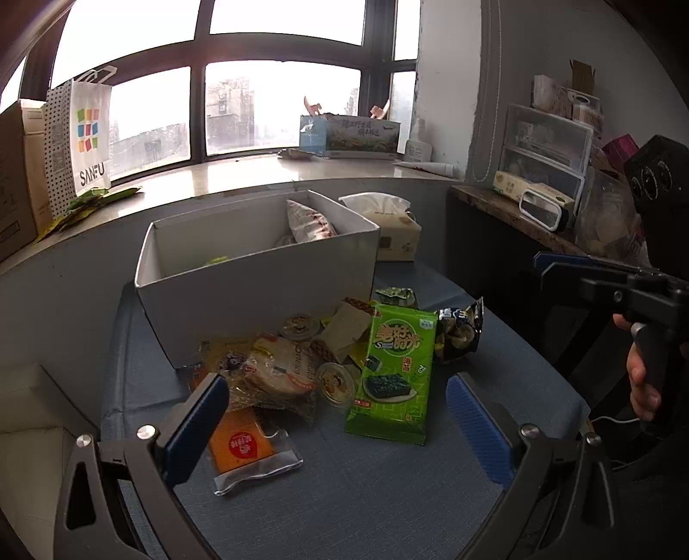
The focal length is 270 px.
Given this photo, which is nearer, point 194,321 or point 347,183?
point 194,321

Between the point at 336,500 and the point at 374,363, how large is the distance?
138mm

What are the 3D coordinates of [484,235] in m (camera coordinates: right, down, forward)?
(0.569, -0.248, 0.916)

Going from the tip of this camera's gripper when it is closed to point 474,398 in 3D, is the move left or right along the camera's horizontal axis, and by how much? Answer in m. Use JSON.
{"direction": "right", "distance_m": 0.050}

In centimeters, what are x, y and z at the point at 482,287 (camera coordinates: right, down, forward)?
(68.0, -5.3, 114.1)

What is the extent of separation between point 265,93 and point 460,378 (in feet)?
3.617

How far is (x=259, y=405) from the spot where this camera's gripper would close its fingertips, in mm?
138

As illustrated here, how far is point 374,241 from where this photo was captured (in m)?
0.327

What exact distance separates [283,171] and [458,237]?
2.000 feet

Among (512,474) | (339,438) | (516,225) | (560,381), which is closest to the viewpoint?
(512,474)

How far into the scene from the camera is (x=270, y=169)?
0.582m

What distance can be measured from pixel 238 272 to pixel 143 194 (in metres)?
0.453

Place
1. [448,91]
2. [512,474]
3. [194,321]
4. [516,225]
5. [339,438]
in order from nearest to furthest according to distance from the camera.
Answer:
1. [512,474]
2. [339,438]
3. [194,321]
4. [516,225]
5. [448,91]

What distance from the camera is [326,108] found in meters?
0.906

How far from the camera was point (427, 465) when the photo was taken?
0.667 ft

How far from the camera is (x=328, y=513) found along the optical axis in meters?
0.166

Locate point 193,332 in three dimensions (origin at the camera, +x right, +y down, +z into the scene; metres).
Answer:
(-0.158, 0.036, 0.254)

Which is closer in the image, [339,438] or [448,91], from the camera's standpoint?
[339,438]

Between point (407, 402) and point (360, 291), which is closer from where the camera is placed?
point (407, 402)

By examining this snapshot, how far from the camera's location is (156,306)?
0.214 metres

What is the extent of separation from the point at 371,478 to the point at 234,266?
236 millimetres

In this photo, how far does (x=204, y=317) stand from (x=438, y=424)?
268 mm

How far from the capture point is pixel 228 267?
240 mm

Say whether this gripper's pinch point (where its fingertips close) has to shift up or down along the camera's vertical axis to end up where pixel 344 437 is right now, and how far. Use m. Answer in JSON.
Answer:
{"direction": "down", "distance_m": 0.097}

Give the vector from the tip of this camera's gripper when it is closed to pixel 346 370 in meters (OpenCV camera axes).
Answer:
(0.006, 0.035, 0.121)

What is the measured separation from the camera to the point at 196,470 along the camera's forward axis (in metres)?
0.178

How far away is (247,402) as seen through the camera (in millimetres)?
218
